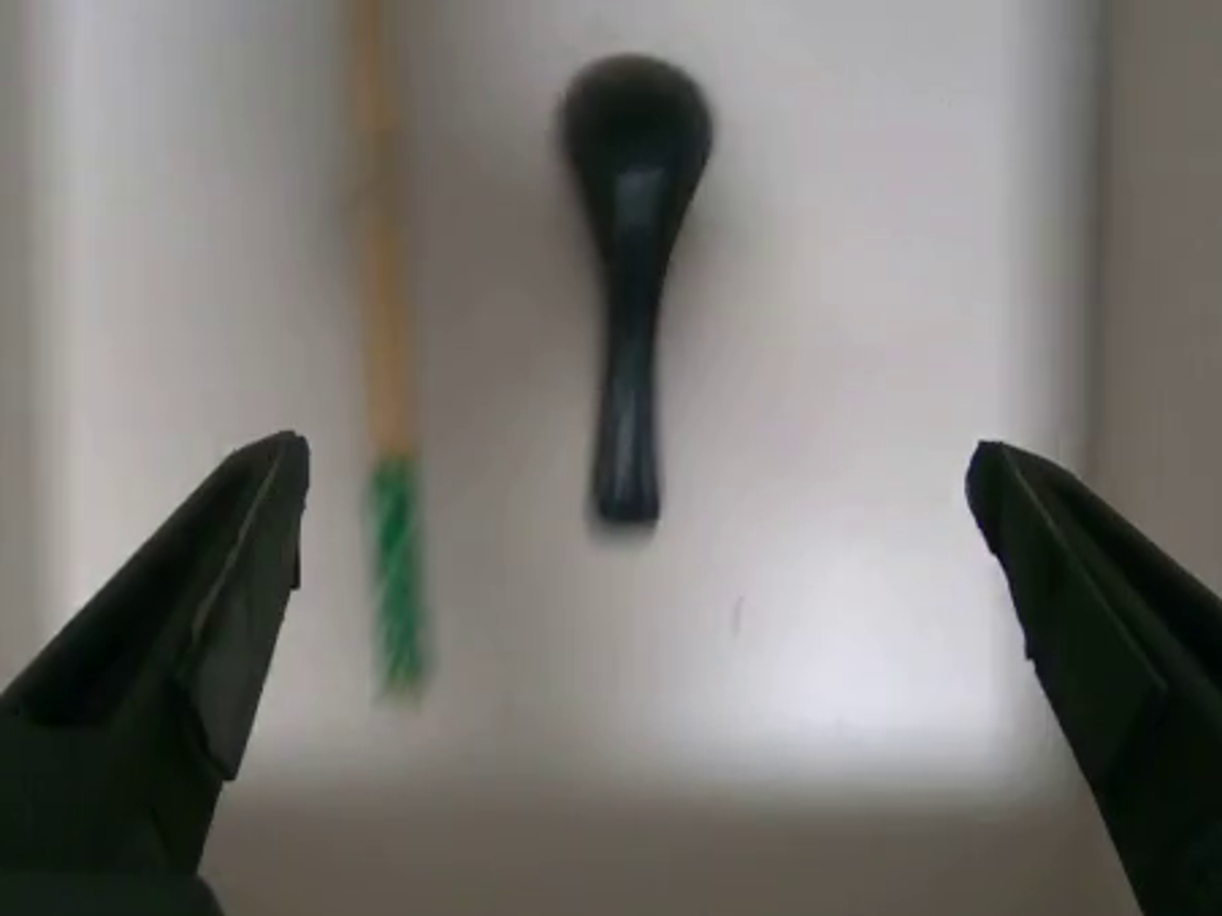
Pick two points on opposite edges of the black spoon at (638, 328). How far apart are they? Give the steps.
True size ~ 13.6 cm
Opposite edges: (638, 58), (638, 524)
Size in pixels = 524 - 58 = 466 px
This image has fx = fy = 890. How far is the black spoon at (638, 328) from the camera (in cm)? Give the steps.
Distance = focal length * true size / size in pixels = 890 * 13.6 / 466 = 26.0 cm
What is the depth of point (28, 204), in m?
0.256
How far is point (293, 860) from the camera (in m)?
0.267
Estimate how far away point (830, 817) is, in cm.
26.3
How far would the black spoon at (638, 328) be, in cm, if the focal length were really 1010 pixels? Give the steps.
Distance = focal length * true size / size in pixels = 1010 * 13.6 / 466 = 29.5 cm
